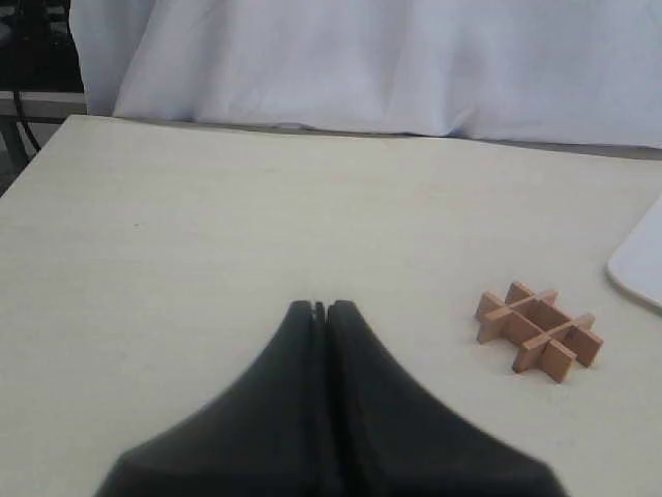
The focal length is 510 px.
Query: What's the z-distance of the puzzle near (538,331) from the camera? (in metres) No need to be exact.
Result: 0.36 metres
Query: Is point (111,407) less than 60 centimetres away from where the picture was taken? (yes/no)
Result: Yes
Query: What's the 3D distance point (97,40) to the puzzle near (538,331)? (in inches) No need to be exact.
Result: 21 inches
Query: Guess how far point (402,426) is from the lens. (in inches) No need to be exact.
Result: 3 inches
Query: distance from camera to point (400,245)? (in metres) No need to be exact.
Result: 0.46 metres
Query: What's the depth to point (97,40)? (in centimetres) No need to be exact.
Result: 57 centimetres
